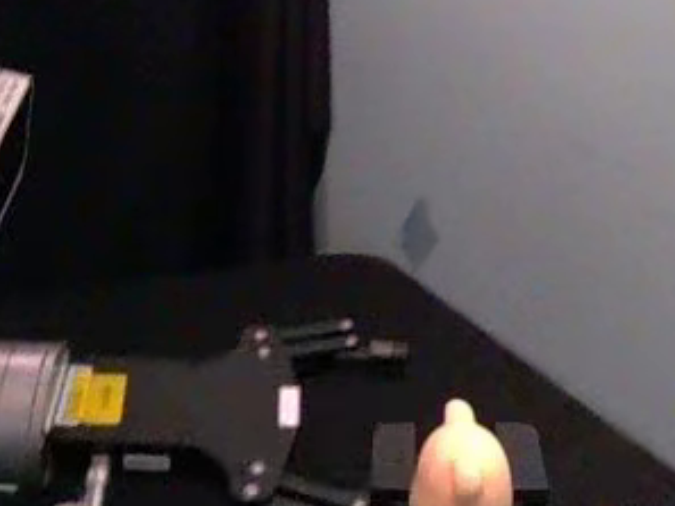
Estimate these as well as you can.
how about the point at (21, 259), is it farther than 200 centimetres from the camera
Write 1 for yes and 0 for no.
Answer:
0
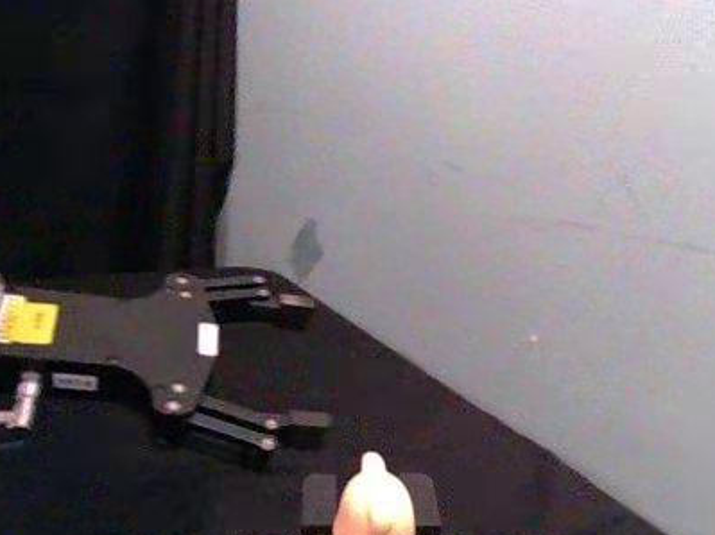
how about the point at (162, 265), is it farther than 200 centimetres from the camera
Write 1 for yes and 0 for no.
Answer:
0
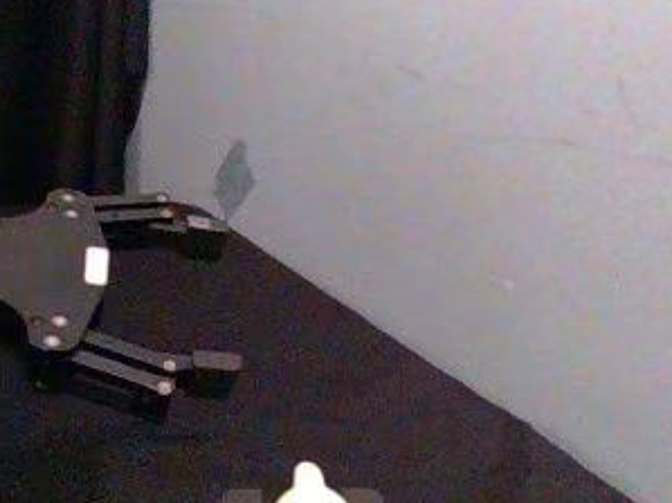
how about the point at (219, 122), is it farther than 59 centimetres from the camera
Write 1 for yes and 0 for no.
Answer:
1
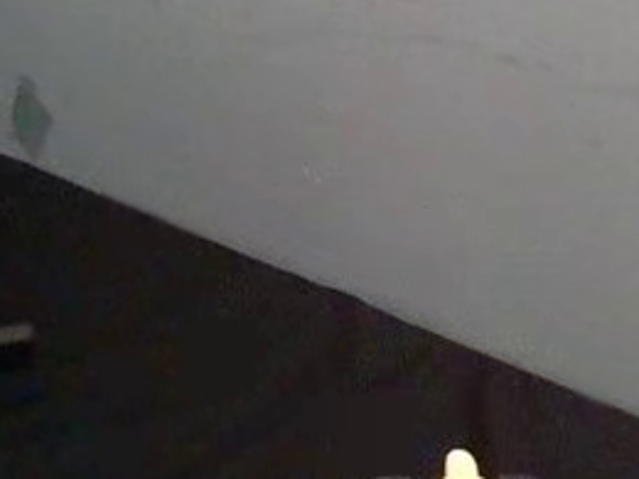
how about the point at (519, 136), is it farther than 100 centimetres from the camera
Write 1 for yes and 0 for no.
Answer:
0
